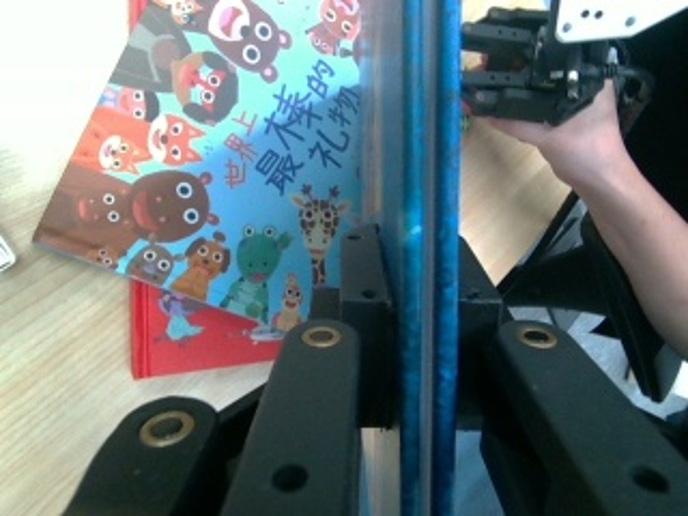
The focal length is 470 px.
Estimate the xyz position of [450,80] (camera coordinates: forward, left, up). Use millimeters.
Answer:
(71, -16, 27)

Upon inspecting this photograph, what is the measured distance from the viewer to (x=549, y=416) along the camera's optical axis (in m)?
0.058

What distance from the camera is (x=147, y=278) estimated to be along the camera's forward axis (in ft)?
0.904

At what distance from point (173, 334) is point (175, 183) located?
0.306 feet

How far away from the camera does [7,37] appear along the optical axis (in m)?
0.253

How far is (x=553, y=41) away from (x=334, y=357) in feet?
1.013

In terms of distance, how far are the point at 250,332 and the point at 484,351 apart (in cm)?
25.8

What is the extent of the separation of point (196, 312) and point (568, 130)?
294 millimetres

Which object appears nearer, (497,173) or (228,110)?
(228,110)

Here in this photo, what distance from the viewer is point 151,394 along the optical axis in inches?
11.79

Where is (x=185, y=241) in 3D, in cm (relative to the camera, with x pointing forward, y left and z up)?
(28.6, 9.6, 1.0)

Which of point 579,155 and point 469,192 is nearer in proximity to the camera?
point 579,155

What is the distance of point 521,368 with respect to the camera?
0.223 feet

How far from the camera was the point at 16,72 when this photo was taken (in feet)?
0.839

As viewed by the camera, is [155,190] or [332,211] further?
[332,211]

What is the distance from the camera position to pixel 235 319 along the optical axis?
31.4 cm

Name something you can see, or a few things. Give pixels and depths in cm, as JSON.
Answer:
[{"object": "red book", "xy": [179, 340], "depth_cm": 29.6}]

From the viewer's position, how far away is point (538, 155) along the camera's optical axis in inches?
19.28
